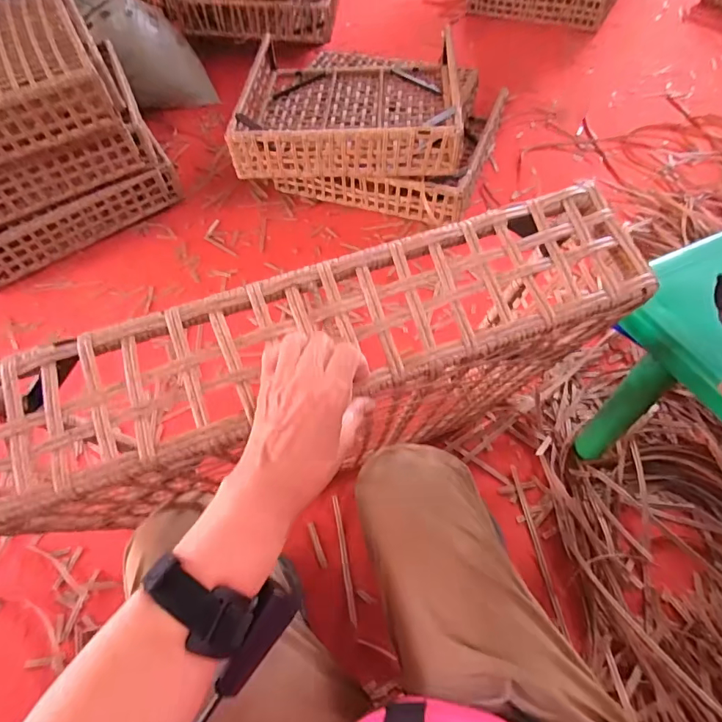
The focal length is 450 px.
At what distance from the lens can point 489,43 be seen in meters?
2.008

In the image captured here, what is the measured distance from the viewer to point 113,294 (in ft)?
4.152

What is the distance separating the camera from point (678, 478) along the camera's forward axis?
0.941 meters

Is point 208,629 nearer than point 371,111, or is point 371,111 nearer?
point 208,629

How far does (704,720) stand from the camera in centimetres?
71.0

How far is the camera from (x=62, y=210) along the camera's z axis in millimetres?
1268

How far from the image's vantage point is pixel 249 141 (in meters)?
1.224

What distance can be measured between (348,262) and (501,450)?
710mm

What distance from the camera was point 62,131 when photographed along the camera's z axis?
1108 millimetres

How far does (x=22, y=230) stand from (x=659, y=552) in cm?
171.6

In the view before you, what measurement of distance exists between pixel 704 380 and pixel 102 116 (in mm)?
1349

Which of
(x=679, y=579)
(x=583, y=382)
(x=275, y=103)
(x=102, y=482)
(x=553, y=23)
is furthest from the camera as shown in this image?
(x=553, y=23)

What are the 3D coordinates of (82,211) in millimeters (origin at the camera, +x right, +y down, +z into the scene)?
(-809, -434, 1299)

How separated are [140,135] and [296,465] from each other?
1314mm

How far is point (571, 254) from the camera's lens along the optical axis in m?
0.439

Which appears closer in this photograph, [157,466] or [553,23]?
[157,466]

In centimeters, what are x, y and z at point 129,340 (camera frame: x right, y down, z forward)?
(-20.0, -1.7, 38.7)

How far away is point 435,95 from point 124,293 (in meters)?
1.171

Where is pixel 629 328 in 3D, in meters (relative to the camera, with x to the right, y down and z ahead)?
(0.359, -0.044, 0.598)

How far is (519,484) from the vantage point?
3.101 ft

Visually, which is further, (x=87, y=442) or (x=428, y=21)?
(x=428, y=21)

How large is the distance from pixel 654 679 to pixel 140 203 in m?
1.676

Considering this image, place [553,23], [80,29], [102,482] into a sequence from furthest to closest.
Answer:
1. [553,23]
2. [80,29]
3. [102,482]
